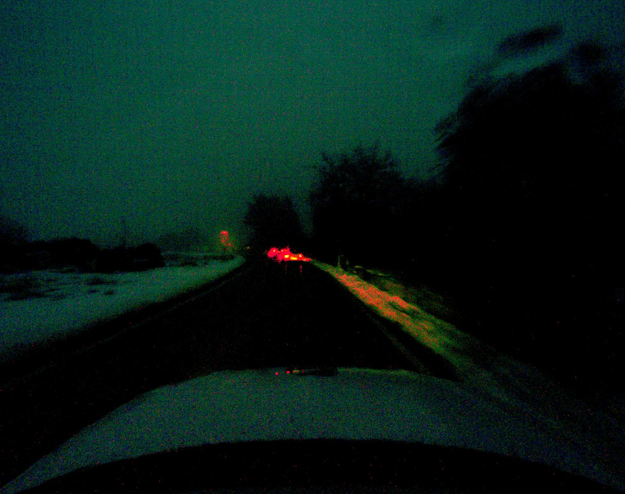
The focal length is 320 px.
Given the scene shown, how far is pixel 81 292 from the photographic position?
10.5 metres

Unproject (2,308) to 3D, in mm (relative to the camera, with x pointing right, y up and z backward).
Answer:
(-7516, -1470, -7698)

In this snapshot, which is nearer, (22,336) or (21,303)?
(22,336)

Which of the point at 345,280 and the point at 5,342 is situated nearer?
the point at 5,342

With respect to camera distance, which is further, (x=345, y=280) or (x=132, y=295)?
(x=345, y=280)

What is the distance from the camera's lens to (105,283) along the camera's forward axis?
1237 centimetres

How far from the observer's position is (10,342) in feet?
16.7

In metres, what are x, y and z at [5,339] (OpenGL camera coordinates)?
(-5.09, -1.52, -5.27)

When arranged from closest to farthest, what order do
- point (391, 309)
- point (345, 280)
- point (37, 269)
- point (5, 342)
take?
point (5, 342), point (391, 309), point (345, 280), point (37, 269)

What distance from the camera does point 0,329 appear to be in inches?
232

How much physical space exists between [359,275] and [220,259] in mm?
19446

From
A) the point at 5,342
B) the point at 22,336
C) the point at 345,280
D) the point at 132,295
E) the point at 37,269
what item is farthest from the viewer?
the point at 37,269

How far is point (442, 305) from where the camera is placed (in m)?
6.05

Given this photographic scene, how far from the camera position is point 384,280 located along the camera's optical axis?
10.1 m

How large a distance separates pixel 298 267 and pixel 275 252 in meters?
16.3

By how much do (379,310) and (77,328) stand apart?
6079mm

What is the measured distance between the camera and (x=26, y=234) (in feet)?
34.7

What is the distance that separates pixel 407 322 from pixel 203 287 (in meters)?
9.04

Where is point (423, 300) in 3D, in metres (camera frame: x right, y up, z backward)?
(2.40, -1.12, -6.91)

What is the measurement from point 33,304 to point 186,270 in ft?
32.9

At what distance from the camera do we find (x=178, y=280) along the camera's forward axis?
14677mm

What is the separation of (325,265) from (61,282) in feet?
50.5

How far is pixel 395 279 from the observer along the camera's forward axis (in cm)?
929
